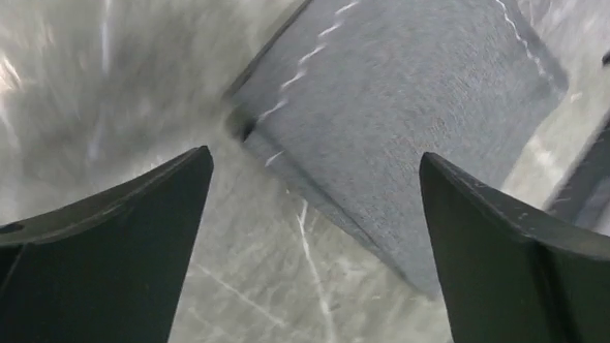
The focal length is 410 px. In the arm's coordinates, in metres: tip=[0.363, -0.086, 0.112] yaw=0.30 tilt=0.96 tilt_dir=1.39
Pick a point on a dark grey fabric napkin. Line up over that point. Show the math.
Dark grey fabric napkin: pixel (409, 57)
Going straight down, the gripper lands at: (225, 131)
Gap right in the picture ≈ 0.143 m
Gap up in the picture ≈ 0.049 m
Picture right, in the arm's axes = (cos(yaw), sin(yaw)) = (cos(0.30), sin(0.30)) = (0.955, 0.296)
Picture up, in the arm's axes = (-sin(yaw), cos(yaw)) = (-0.296, 0.955)
Move = gap right × picture right + gap up × picture up = 0.143 × (0.955, 0.296) + 0.049 × (-0.296, 0.955) = (0.122, 0.089) m
Target = tip + move = (0.363, -0.086) + (0.122, 0.089) = (0.485, 0.003) m
Distance to move = √(0.122² + 0.089²) = 0.151 m
Lined up before the move (within 0.02 m)? 0.151 ≥ 0.02, so no
